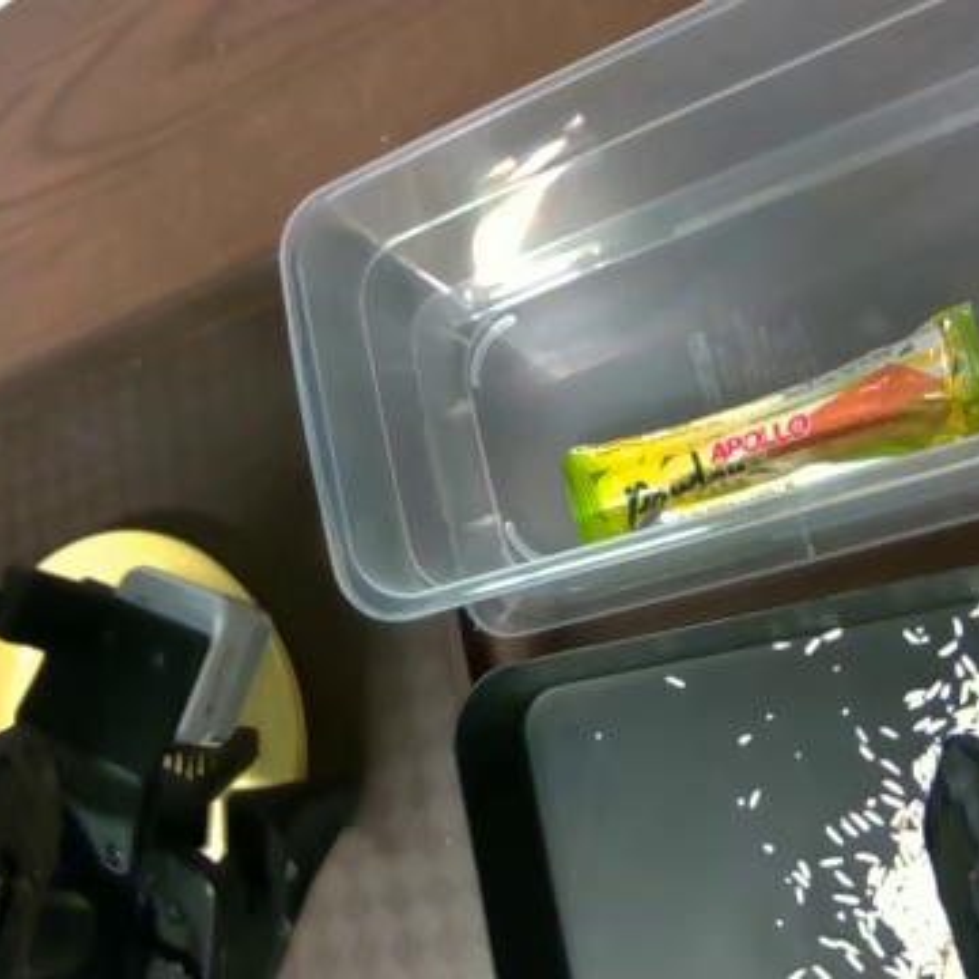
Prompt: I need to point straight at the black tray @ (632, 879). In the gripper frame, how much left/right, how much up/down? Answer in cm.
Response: It's 4.9 centimeters to the right and 17.1 centimeters down.

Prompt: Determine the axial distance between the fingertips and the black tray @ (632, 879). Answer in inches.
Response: It's 5.6 inches.

